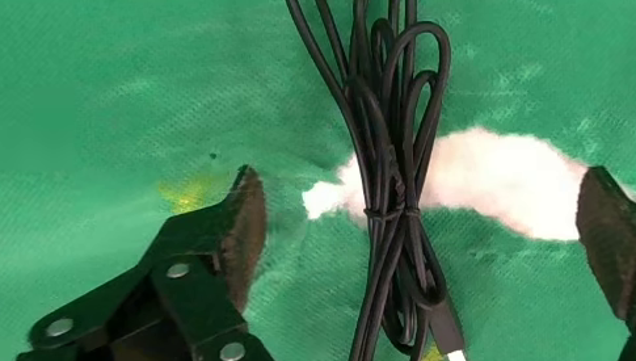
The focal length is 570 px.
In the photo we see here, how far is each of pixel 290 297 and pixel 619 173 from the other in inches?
4.23

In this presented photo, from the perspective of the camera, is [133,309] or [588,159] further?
[588,159]

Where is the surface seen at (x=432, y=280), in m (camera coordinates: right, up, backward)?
(0.034, -0.029, -0.167)

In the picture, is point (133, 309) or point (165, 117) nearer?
point (133, 309)

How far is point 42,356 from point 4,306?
0.10 m

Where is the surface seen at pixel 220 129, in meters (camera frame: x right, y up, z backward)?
(-0.028, 0.015, -0.170)

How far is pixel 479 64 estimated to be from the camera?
16.3cm

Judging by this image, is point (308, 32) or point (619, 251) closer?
point (619, 251)

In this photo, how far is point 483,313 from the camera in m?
0.17

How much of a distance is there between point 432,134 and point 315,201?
0.04 meters

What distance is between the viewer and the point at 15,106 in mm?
172

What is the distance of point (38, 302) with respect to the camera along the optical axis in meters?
0.18

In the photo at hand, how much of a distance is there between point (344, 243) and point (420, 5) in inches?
2.90

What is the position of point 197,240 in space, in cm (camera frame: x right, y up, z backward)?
(-2.4, -1.2, -12.2)

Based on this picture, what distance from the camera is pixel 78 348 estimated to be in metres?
0.10

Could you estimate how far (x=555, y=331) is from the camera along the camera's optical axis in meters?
0.17

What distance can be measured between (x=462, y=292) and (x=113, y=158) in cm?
11.1

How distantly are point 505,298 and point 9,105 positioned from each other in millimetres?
157

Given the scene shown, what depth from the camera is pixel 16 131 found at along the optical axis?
0.17 m

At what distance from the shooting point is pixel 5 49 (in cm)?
17.0

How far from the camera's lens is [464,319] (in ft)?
0.58
